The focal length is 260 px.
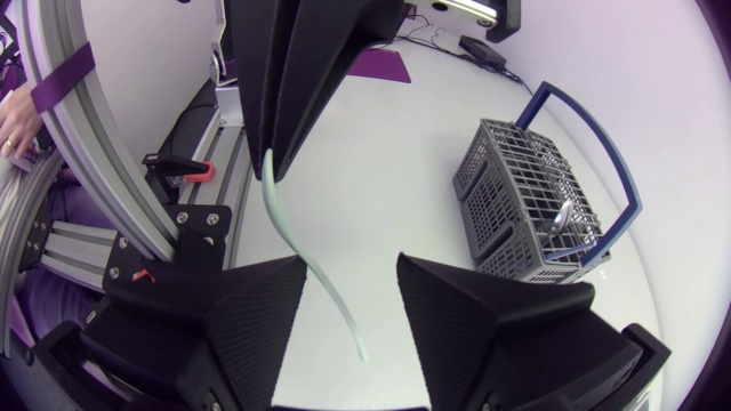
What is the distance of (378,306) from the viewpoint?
0.857 feet

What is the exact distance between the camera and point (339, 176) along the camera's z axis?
0.375 m

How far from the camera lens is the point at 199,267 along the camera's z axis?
18.3 centimetres

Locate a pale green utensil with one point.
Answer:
(295, 242)

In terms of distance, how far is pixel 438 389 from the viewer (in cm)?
7.0

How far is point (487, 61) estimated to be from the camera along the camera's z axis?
862 millimetres

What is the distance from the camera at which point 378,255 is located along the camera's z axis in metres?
0.301

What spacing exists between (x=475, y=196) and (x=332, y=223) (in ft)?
0.635

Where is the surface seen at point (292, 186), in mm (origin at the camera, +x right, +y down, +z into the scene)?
(-86, -8, 352)

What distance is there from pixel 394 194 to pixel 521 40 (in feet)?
3.265

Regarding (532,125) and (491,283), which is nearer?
(491,283)

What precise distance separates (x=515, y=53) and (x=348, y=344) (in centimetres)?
118.7

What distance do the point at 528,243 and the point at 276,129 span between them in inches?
9.46

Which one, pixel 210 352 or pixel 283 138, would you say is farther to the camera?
pixel 283 138

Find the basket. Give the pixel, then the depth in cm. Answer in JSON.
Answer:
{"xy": [492, 217], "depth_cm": 27.9}

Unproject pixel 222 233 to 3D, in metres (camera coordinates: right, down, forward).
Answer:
(-0.137, 0.042, 0.242)

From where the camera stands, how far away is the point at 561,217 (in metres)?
0.186

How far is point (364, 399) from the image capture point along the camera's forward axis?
0.194m

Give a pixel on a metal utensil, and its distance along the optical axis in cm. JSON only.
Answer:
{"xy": [561, 217], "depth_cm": 18.6}

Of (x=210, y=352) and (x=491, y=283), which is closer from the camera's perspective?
(x=210, y=352)
